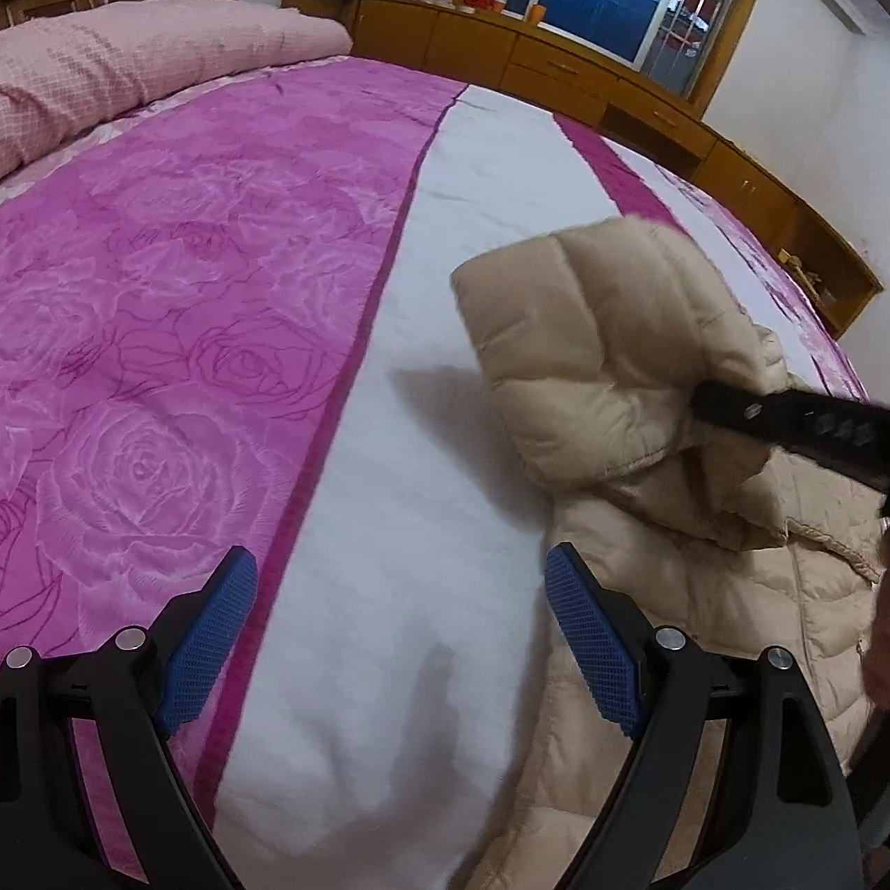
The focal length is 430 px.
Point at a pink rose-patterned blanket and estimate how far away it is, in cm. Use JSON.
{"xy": [90, 333], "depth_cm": 19.4}
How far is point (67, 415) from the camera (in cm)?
16.2
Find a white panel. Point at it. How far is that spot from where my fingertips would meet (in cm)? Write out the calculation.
Where the fingertips would meet: at (398, 553), depth ≈ 13.1 cm
White panel: at (416, 473), depth ≈ 19.3 cm
Forward = object depth - fingertip depth = 19.3 - 13.1 = 6.2 cm
Right of the fingertips ≈ 0.8 cm
Down from the fingertips ≈ -2.1 cm
Straight-line distance = sqrt(forward^2 + right^2 + down^2) = sqrt(6.2^2 + 0.8^2 + (-2.1)^2) = 6.6 cm
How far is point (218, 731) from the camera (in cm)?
11.0
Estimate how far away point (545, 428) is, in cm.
17.2
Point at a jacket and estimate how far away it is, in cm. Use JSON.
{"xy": [596, 347], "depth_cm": 16.8}
